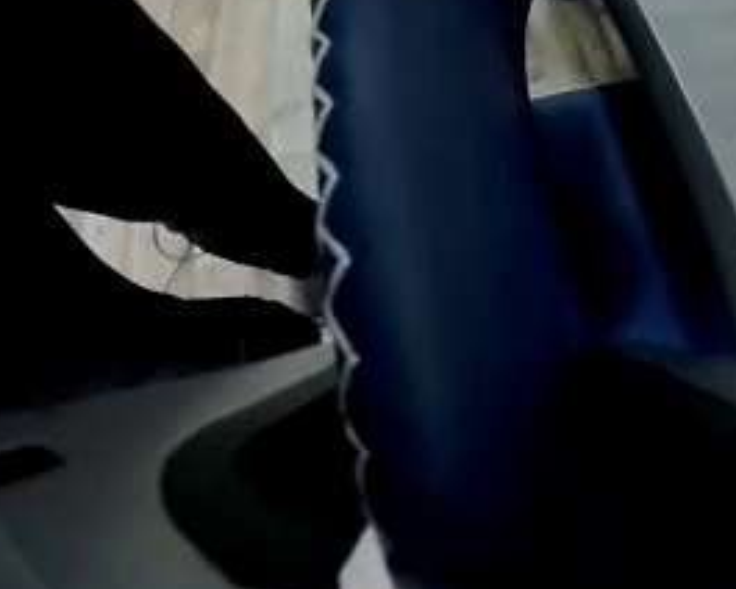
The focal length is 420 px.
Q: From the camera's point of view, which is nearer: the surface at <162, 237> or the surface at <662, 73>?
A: The surface at <662, 73>
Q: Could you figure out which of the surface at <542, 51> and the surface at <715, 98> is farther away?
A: The surface at <542, 51>
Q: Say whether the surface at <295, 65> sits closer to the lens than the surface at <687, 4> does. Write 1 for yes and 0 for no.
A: 0
